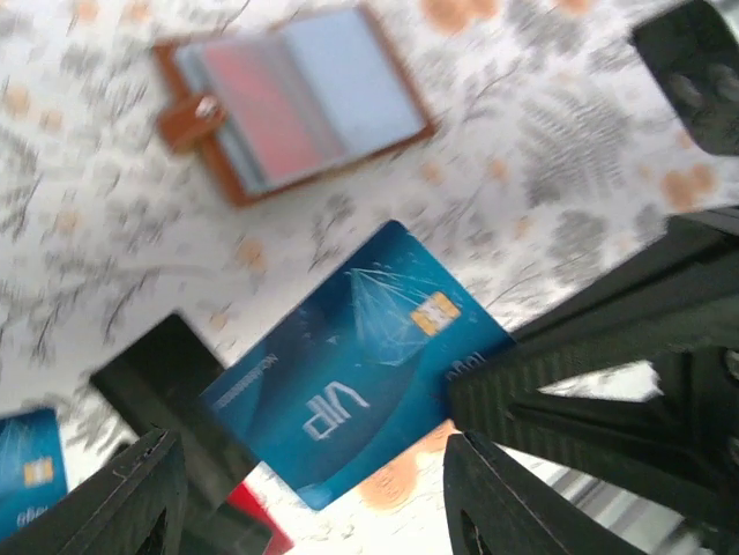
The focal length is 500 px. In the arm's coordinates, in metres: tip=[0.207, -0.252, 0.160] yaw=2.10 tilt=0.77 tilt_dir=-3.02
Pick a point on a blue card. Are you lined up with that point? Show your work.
Blue card: pixel (328, 399)
Going straight down, the gripper lands at: (242, 439)
Error right in the image ≈ 0.021 m
Error up in the image ≈ 0.012 m
Image right, in the arm's axes = (cos(yaw), sin(yaw)) = (cos(2.10), sin(2.10)) = (-0.505, 0.863)
Image up, in the arm's axes = (-sin(yaw), cos(yaw)) = (-0.863, -0.505)
Move = error right × image right + error up × image up = 0.021 × (-0.505, 0.863) + 0.012 × (-0.863, -0.505) = (-0.021, 0.012) m
Goal = tip + move = (0.207, -0.252) + (-0.021, 0.012) = (0.186, -0.240) m
Length of the move = √((-0.021)² + 0.012²) = 0.024 m
Lined up (within 0.02 m)? 0.024 ≥ 0.02, so no
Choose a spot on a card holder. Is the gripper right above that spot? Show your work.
Card holder: pixel (300, 127)
Going straight down, the gripper lands at: (242, 439)
Error right in the image ≈ 0.047 m
Error up in the image ≈ 0.166 m
Image right, in the arm's axes = (cos(yaw), sin(yaw)) = (cos(2.10), sin(2.10)) = (-0.505, 0.863)
Image up, in the arm's axes = (-sin(yaw), cos(yaw)) = (-0.863, -0.505)
Move = error right × image right + error up × image up = 0.047 × (-0.505, 0.863) + 0.166 × (-0.863, -0.505) = (-0.167, -0.043) m
Goal = tip + move = (0.207, -0.252) + (-0.167, -0.043) = (0.040, -0.295) m
Length of the move = √((-0.167)² + (-0.043)²) = 0.172 m
Lined up (within 0.02 m)? 0.172 ≥ 0.02, so no
